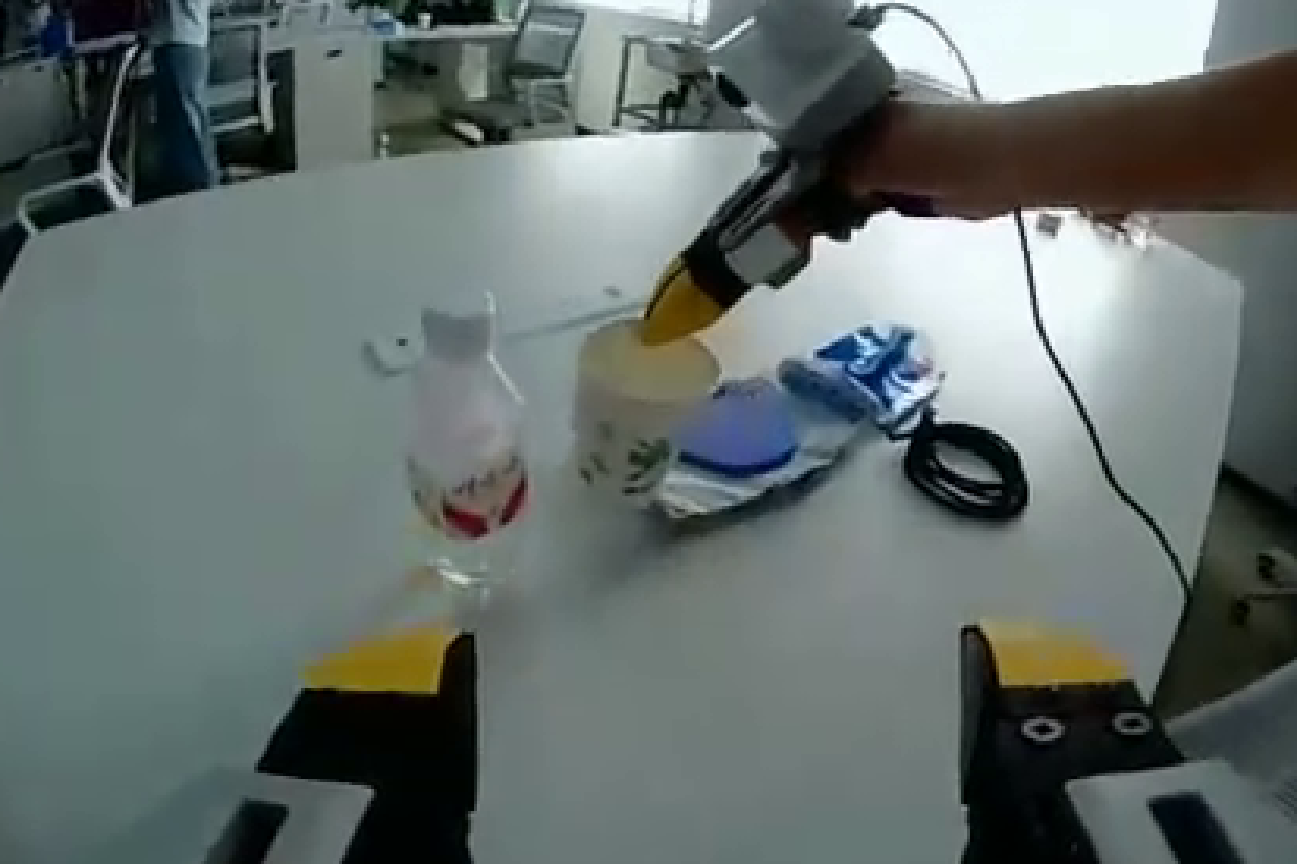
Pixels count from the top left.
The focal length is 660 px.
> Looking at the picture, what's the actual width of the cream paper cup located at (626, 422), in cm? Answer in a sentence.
A grasp on the cream paper cup located at (626, 422) requires a jaw opening of about 5.3 cm.
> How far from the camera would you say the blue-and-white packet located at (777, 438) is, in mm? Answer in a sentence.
The camera is separated from the blue-and-white packet located at (777, 438) by 491 mm.
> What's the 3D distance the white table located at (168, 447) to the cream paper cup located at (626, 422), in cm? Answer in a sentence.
As the crow flies, the white table located at (168, 447) to the cream paper cup located at (626, 422) is 36.6 cm.
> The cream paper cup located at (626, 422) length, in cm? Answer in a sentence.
The real-world length of the cream paper cup located at (626, 422) comes to approximately 7.8 cm.
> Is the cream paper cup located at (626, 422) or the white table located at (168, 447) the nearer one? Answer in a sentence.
Comparing how far the cream paper cup located at (626, 422) and the white table located at (168, 447) are from the camera, the nearer is the cream paper cup.
